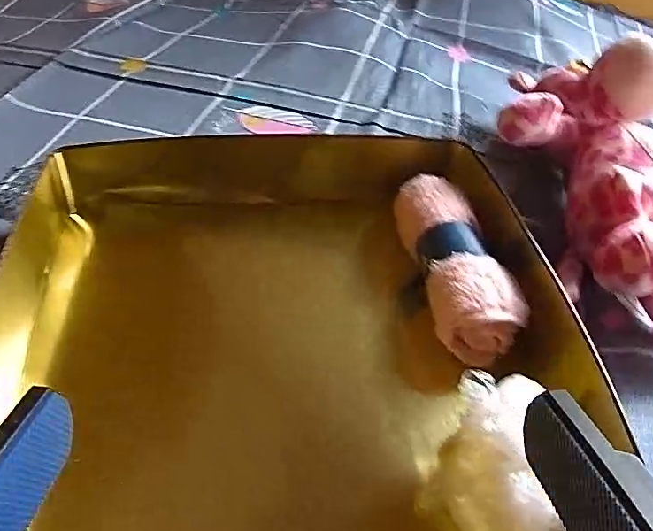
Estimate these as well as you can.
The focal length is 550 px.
Give me the direct distance from the surface at [424, 291] to the surface at [426, 525]. (in millimeters) Answer in a sentence. -> distance from the surface at [424, 291] to the surface at [426, 525] is roughly 142mm
What's the depth to the surface at [49, 165]? (in millimeters) Answer in a sentence. -> The z-distance from the camera to the surface at [49, 165] is 296mm.
What is the distance between the camera and the surface at [562, 277]? (in millimeters) Tell me briefly. -> From the lens, the surface at [562, 277] is about 320mm away.
Estimate the distance from the camera to the surface at [360, 308]. (in millimeters) Answer in a sentence. -> The z-distance from the camera to the surface at [360, 308] is 304mm.
Which one is more in the foreground, the surface at [424, 291] or the surface at [426, 525]? Answer in a sentence. -> Of the two, the surface at [424, 291] and the surface at [426, 525], the one nearest the camera is the surface at [426, 525].
From the camera, how far is the surface at [183, 296]? (in millimeters) Answer in a sentence. -> The range from the camera to the surface at [183, 296] is 298mm.
i need the depth for the surface at [240, 42]
(in millimeters) Tell me briefly. -> The camera is separated from the surface at [240, 42] by 551mm.
how far apart the surface at [360, 308] and the surface at [183, 296]
(in millimeters) Answer in a sentence. -> Measured point to point, the surface at [360, 308] and the surface at [183, 296] are 100mm apart.
